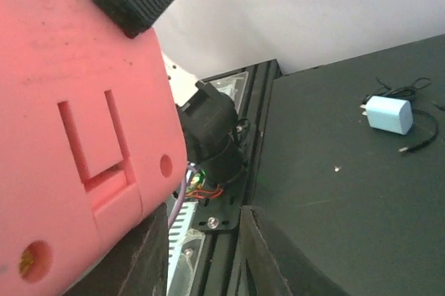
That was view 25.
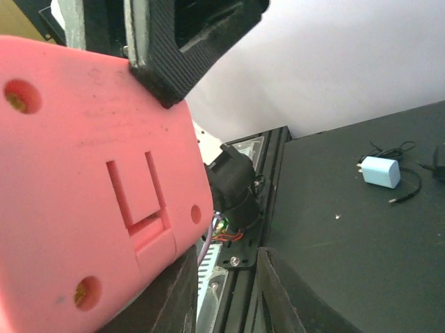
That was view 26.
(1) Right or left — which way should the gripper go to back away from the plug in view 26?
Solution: left
